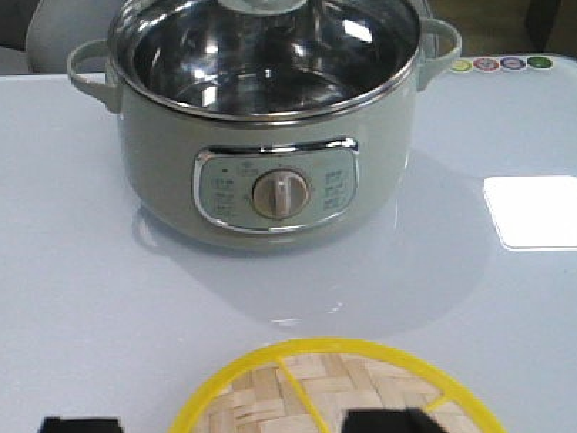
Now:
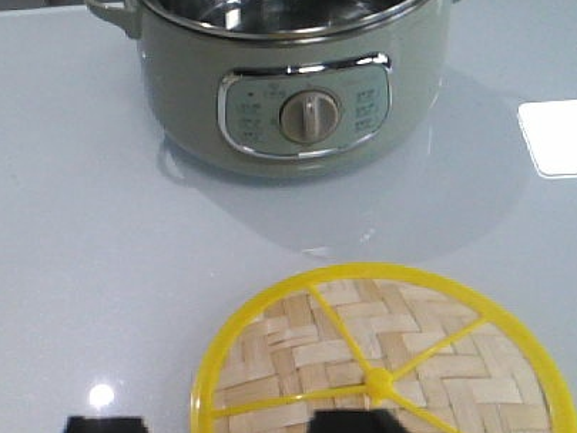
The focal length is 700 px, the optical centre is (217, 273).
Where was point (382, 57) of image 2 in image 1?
[350, 141]
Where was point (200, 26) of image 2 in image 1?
[178, 105]
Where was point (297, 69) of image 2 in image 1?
[269, 149]
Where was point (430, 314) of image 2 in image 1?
[395, 390]
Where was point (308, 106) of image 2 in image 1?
[279, 184]
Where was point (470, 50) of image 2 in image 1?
[435, 133]
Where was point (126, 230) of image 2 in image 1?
[98, 296]
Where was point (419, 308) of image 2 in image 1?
[384, 384]
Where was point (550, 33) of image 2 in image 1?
[510, 120]
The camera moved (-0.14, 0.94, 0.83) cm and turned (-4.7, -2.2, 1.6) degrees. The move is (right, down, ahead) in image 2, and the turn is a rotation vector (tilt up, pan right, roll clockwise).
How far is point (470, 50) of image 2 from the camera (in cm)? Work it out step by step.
Match in image 1: (435, 133)
Lens distortion: small
With the camera's turn undone = (435, 133) rotated by (4.7, 2.2, -1.6) degrees = (465, 63)
Disparity in y = 63 - 50 = 13 px
Pixels from centre = 63 - 273 = -210 px
Depth = (focal length * move down - pixels from centre * move ahead) / disparity = (700 * 0.94 - (-210) * 0.83) / 13 = (658 - (-174.3)) / 13 = 832.3 / 13 = 64.0 cm
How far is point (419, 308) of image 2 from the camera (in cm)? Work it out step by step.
Match in image 1: (384, 384)
Lens distortion: small
With the camera's turn undone = (384, 384) rotated by (4.7, 2.2, -1.6) degrees = (413, 322)
Disparity in y = 322 - 308 = 14 px
Pixels from centre = 322 - 273 = 49 px
Depth = (focal length * move down - pixels from centre * move ahead) / disparity = (700 * 0.94 - 49 * 0.83) / 14 = (658 - 40.67) / 14 = 617.33 / 14 = 44.1 cm
